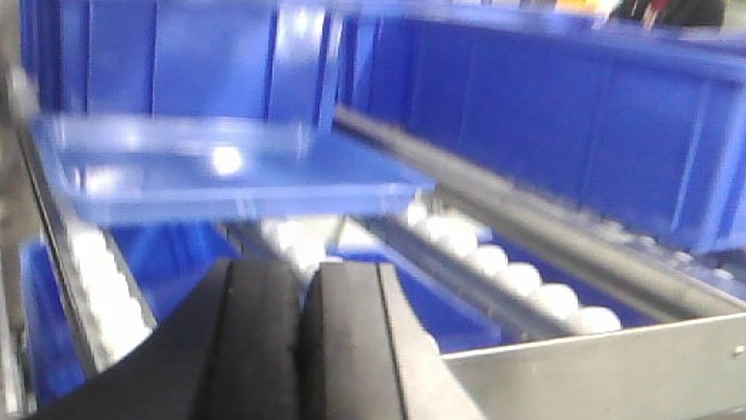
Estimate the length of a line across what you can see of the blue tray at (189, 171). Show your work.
True size ~ 33.3 cm
Endpoints: (46, 169), (424, 176)
Size in the image = sqrt((424 - 46)**2 + (176 - 169)**2) = 378 px
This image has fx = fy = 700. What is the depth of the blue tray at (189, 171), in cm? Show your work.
Depth = focal length * true size / size in the image = 700 * 33.3 / 378 = 61.7 cm
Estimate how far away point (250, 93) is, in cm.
79.3
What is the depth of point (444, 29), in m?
0.887
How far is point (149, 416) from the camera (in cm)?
7.1
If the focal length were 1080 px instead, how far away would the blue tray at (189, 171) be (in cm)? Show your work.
Depth = focal length * true size / size in the image = 1080 * 33.3 / 378 = 95.1 cm
